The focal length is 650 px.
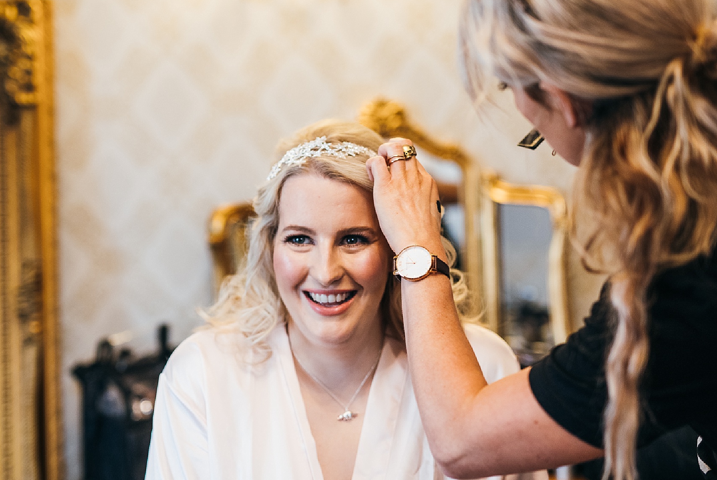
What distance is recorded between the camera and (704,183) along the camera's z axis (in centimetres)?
84

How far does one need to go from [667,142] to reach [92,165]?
2.06m

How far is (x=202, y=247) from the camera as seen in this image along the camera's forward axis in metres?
2.42

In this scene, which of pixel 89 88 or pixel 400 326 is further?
pixel 89 88

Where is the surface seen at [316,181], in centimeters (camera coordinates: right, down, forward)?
(-9, -12, 139)

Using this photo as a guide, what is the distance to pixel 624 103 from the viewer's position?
0.88m

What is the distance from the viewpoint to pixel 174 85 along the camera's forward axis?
7.82 ft

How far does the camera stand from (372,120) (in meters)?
2.39

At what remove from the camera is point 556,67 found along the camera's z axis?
2.83ft

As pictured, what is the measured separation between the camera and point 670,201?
82 centimetres

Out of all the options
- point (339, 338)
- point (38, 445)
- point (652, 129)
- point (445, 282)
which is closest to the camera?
point (652, 129)

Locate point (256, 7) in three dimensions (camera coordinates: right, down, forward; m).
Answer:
(-0.38, -0.85, 2.40)

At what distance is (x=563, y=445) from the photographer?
881 mm

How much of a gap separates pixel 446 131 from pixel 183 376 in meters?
1.48

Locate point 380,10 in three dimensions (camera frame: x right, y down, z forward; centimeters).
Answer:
(8, -85, 244)

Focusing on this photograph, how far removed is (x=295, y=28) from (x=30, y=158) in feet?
3.52

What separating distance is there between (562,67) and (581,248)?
235mm

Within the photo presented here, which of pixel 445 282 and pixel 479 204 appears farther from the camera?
pixel 479 204

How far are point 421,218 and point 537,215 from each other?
4.59ft

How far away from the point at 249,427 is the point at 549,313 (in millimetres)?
1408

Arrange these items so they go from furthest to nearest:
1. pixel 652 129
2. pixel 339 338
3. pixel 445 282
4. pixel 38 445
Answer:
pixel 38 445, pixel 339 338, pixel 445 282, pixel 652 129

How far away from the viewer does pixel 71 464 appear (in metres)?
2.35

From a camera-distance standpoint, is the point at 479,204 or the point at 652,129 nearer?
the point at 652,129
